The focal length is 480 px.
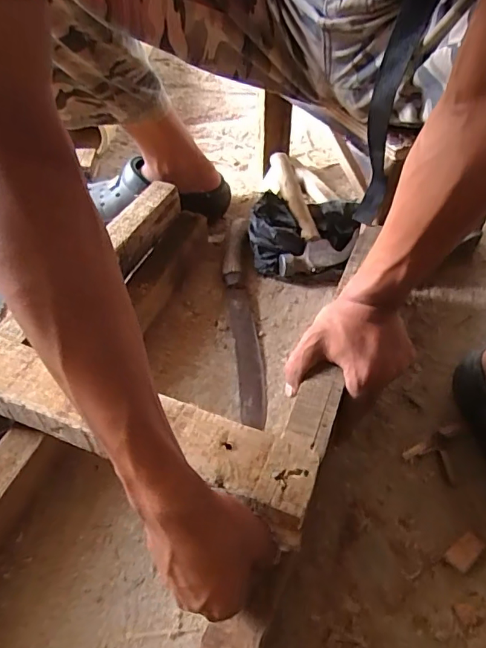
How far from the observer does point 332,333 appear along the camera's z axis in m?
0.44

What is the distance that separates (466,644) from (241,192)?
70.6cm

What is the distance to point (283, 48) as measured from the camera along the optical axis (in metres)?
0.51

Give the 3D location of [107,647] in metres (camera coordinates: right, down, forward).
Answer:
(-0.117, 0.280, 0.419)

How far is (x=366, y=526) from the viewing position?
47.4 centimetres

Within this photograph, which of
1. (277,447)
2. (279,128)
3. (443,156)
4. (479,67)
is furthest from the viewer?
(279,128)

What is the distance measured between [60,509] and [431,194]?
0.45 meters

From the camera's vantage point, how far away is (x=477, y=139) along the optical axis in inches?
11.01

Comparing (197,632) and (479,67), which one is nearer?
(479,67)

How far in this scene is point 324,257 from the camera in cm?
68.2

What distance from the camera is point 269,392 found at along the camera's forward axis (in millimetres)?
580

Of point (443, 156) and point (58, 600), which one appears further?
point (58, 600)

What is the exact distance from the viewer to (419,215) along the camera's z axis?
1.120 feet

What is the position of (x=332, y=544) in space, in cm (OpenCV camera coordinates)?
(8.7, 21.4, 46.7)

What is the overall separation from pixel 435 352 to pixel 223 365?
0.878 ft

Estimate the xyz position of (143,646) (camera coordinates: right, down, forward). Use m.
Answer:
(-0.086, 0.280, 0.419)

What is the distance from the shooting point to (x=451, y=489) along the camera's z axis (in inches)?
19.70

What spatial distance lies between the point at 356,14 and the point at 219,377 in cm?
40.0

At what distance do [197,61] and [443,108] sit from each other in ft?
1.10

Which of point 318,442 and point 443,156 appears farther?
point 318,442

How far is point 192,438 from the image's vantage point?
15.26 inches

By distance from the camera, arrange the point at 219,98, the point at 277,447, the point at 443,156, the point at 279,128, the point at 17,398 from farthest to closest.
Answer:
the point at 219,98 → the point at 279,128 → the point at 17,398 → the point at 277,447 → the point at 443,156

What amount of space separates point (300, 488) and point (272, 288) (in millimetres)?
379
